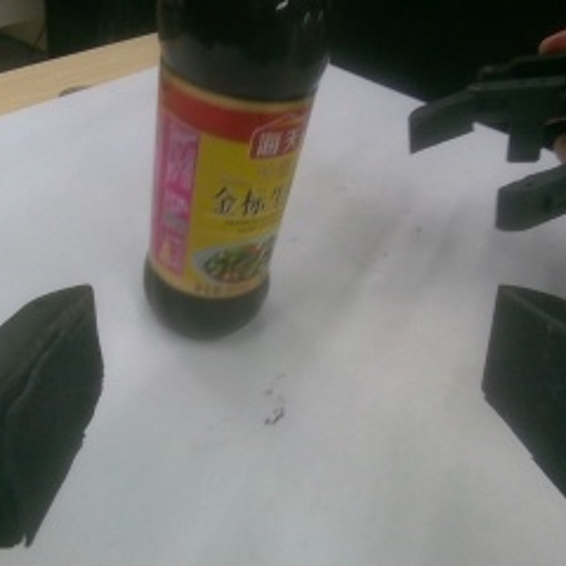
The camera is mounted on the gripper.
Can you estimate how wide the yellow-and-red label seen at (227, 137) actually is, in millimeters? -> Approximately 55mm.
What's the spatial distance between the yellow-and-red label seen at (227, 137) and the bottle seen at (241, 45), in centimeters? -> Approximately 3.2cm.
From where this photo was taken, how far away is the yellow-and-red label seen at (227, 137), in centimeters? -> Approximately 18.4cm.
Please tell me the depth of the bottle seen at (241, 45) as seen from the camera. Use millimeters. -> Approximately 163mm.
